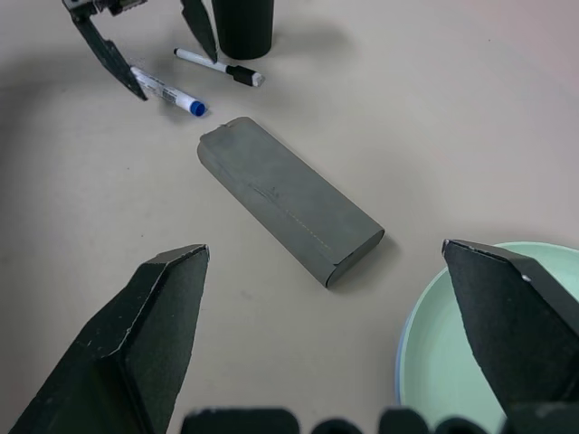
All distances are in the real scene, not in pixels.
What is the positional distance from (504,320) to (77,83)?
0.400m

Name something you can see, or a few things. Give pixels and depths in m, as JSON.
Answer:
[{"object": "black-capped marker", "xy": [221, 67], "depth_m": 0.356}]

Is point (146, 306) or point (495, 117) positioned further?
point (495, 117)

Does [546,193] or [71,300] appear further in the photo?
[546,193]

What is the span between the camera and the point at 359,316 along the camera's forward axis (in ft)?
0.729

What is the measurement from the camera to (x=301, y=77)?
357mm

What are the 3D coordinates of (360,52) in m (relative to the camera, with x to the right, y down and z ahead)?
(0.083, -0.180, 0.385)

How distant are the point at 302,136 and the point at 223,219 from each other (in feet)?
0.346

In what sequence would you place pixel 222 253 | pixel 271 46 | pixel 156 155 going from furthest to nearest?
pixel 271 46 > pixel 156 155 > pixel 222 253

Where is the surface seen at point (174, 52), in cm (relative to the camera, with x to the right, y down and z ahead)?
(-11.6, -17.4, 37.3)

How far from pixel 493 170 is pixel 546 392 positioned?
0.889ft

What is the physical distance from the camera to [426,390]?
0.190m

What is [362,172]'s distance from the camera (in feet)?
0.944

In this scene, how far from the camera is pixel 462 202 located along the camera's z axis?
10.76 inches

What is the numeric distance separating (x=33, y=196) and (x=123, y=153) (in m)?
0.074

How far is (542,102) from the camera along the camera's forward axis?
1.146 feet

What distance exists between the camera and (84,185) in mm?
275

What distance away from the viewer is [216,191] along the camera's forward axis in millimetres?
275
